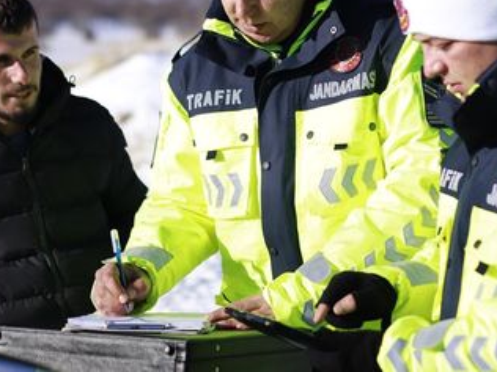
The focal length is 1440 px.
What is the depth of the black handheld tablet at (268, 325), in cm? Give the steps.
Opposite edges: (227, 315), (325, 345)
Actual size ≈ 24.9 cm
Apparent size = √((325 − 227)² + (345 − 315)²) = 102 px
Depth = focal length × actual size / apparent size = 1440 × 24.9 / 102 = 351.5 cm
